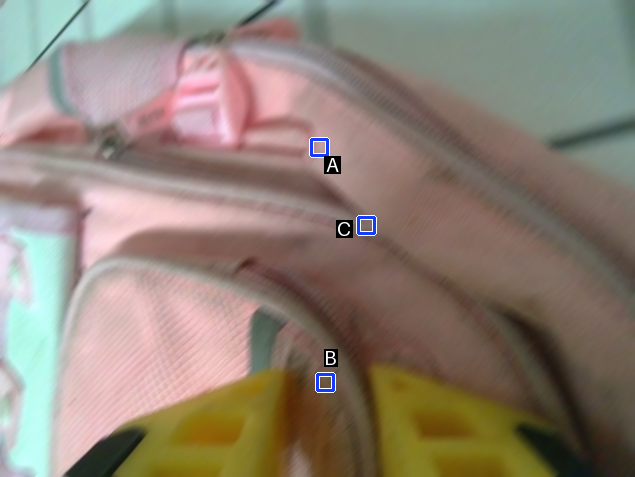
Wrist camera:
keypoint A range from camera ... 11 cm
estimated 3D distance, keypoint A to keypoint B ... 6 cm
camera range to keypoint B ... 8 cm
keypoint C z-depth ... 10 cm
